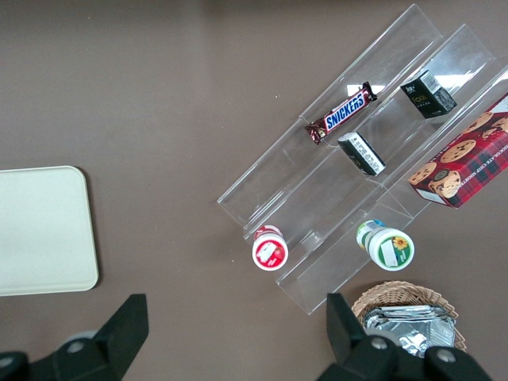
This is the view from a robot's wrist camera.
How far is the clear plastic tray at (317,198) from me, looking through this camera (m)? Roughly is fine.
0.62 meters
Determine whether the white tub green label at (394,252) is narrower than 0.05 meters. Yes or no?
yes
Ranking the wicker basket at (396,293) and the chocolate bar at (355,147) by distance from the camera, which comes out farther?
the wicker basket
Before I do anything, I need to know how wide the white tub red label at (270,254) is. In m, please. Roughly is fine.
0.04 meters
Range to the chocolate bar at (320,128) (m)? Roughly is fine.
0.52 meters
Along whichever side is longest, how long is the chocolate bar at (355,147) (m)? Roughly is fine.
0.07 meters
